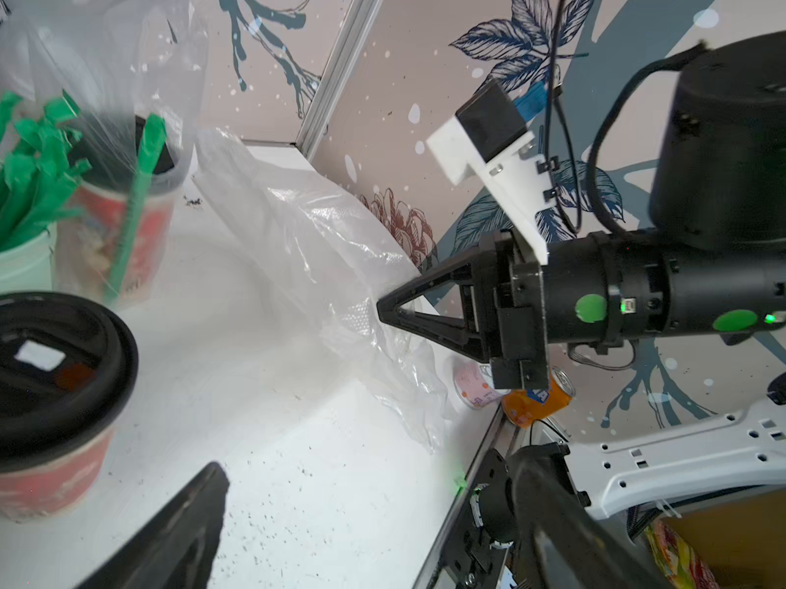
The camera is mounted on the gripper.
1. Does the black lid near column 15, row 366 sit on the left-hand side of the gripper in this picture?
a) Yes
b) No
a
2. Would a 1 in advance of the TCP along its approach vector fall short of the black lid near column 15, row 366?
a) No
b) Yes
b
